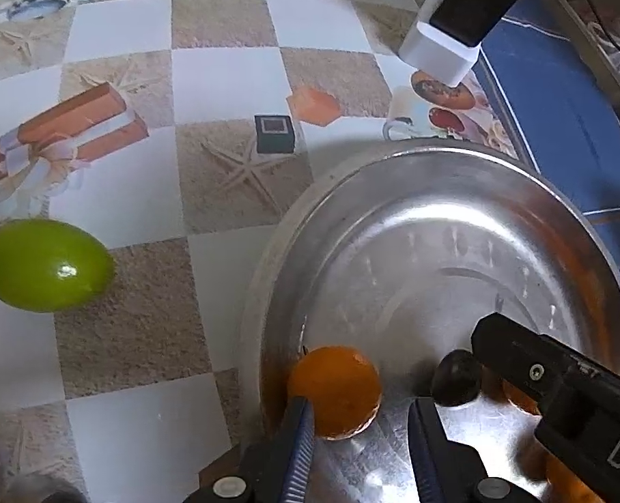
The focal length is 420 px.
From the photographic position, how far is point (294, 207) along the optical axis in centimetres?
16.7

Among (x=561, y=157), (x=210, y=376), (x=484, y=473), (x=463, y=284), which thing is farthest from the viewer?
(x=561, y=157)

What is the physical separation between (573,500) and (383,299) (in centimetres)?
15.2

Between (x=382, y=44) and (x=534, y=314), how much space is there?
208 millimetres

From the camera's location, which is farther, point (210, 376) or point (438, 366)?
point (438, 366)

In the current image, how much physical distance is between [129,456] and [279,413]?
6.7 cm

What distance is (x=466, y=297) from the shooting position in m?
0.21

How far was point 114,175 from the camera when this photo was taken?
7.31 inches

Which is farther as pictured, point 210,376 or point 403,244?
point 403,244

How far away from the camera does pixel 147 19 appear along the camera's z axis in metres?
0.23

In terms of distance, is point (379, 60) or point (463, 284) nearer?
point (463, 284)

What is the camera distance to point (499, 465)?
0.18 meters

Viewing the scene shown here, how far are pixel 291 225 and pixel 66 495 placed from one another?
0.472 ft

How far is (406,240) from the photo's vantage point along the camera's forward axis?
0.21 m

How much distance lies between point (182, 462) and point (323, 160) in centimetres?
16.0

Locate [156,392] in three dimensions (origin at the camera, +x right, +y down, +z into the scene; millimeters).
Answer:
(-64, 56, 157)

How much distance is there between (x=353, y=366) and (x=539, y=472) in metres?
0.14

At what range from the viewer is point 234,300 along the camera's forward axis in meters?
0.18

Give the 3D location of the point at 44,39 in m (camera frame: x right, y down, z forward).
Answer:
(-0.171, -0.138, 0.203)

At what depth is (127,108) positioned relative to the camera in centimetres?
20.0

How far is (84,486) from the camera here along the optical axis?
0.13 m

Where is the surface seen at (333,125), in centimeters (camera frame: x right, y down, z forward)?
(1.2, -7.1, 22.8)

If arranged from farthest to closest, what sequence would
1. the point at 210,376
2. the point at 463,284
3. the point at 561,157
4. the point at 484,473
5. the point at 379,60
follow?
the point at 561,157
the point at 379,60
the point at 463,284
the point at 210,376
the point at 484,473
